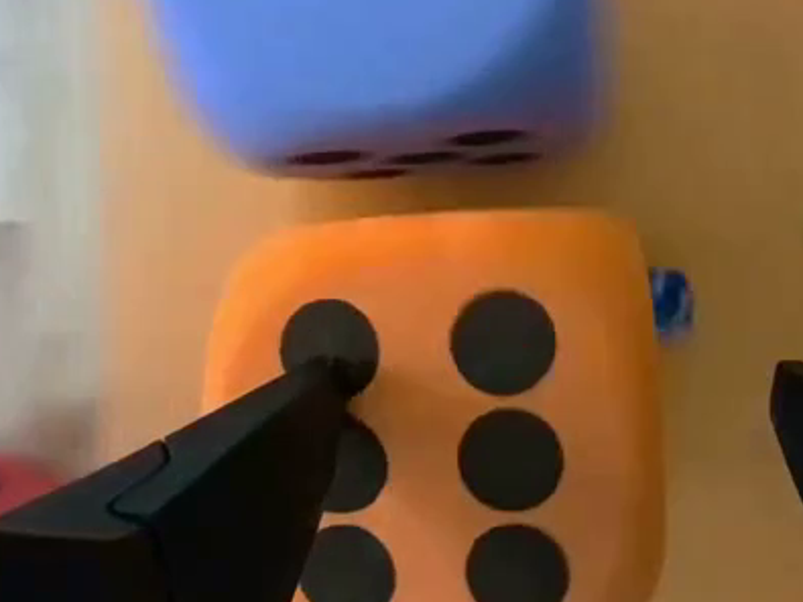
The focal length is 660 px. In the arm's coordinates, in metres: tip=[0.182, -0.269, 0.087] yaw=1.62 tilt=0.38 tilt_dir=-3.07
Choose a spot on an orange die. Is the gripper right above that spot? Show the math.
Orange die: at (448, 440)
Spot straight below the gripper: (555, 394)
Gap right in the picture ≈ -0.017 m
Gap up in the picture ≈ -0.006 m
Picture right, in the arm's axes = (cos(yaw), sin(yaw)) = (cos(1.62), sin(1.62)) = (-0.049, 0.999)
Picture up, in the arm's axes = (-sin(yaw), cos(yaw)) = (-0.999, -0.049)
Move = gap right × picture right + gap up × picture up = -0.017 × (-0.049, 0.999) + (-0.006) × (-0.999, -0.049) = (0.007, -0.017) m
New position = tip + move = (0.182, -0.269) + (0.007, -0.017) = (0.189, -0.286) m
Length of the move = √(0.007² + (-0.017)²) = 0.018 m
Lined up (within 0.02 m)? 0.018 < 0.02, so yes
